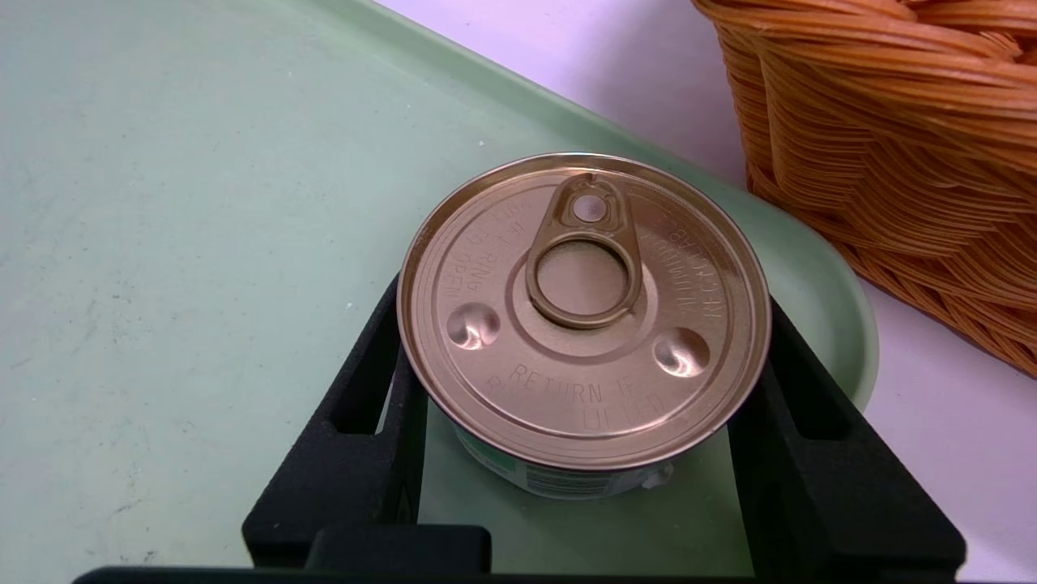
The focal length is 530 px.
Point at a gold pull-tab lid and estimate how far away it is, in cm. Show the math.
Position in the image: (588, 209)
Endpoints: (529, 251), (638, 251)
Size in pixels = 638 - 529 = 109 px
Physical size: about 2.0 cm
Distance = focal length * physical size / size in pixels = 530 * 2.0 / 109 = 9.7 cm
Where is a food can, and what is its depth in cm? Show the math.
Position in the image: (585, 301)
Endpoints: (459, 188), (700, 440)
Size in pixels = sqrt((700 - 459)^2 + (440 - 188)^2) = 349 px
Physical size: about 6.5 cm
Distance = focal length * physical size / size in pixels = 530 * 6.5 / 349 = 9.9 cm
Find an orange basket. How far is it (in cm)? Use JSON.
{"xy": [884, 86], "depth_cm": 6.2}
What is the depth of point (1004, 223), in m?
0.089
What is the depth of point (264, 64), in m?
0.184
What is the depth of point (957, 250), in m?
0.106
